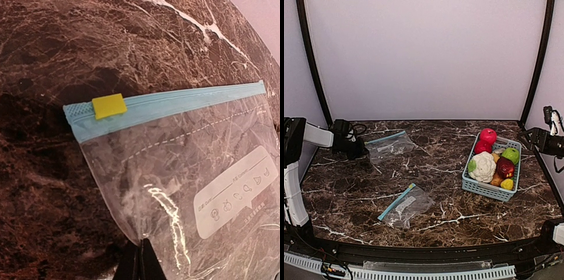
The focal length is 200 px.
Q1. How much distance separates the camera from the blue zipper strip at pixel [186, 102], in cm?
A1. The scene depth at the blue zipper strip at pixel [186, 102] is 12.4 centimetres.

Q2. I want to know how far the blue zipper strip at pixel [186, 102] is from point [203, 61]. Report lengths in cm.
A2. From the blue zipper strip at pixel [186, 102] to point [203, 61] it is 4.5 centimetres.

Q3. So how much further back is point [211, 145] than point [137, 20], then, in cm?
A3. The distance from the camera to point [211, 145] minus the distance to point [137, 20] comes out to 3.3 centimetres.

Q4. Which of point [203, 61] or point [44, 144] is the shorter distance from the camera?
A4. Of point [203, 61] and point [44, 144], the lower depth value goes to point [44, 144].

Q5. how far away is point [207, 54] from the camera in this shot
Report lengths in cm.
A5. Point [207, 54] appears at a camera distance of 14.5 centimetres.

